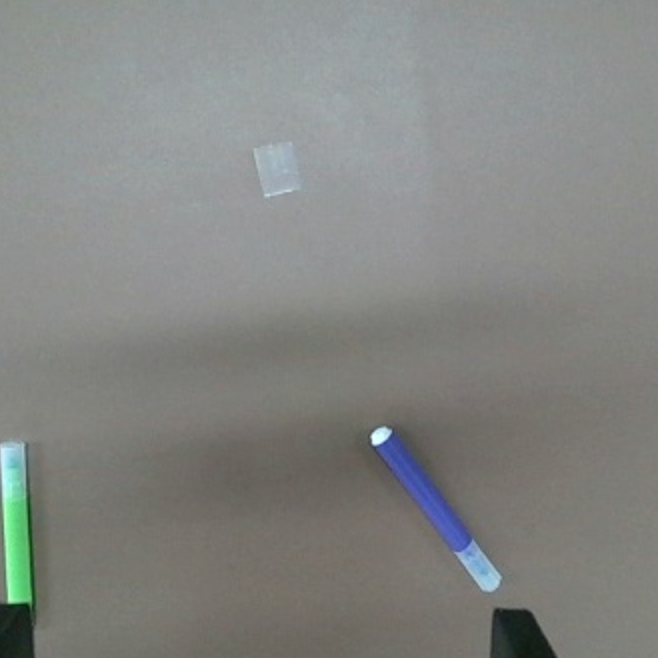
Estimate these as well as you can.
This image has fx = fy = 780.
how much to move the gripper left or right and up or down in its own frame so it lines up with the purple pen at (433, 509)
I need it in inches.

Right by 3.4 inches and down by 3.2 inches

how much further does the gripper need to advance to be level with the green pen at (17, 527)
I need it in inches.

About 13.4 inches

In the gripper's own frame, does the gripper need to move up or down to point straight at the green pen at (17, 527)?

Down

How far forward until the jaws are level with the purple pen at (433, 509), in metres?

About 0.333 metres

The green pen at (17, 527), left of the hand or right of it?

Left

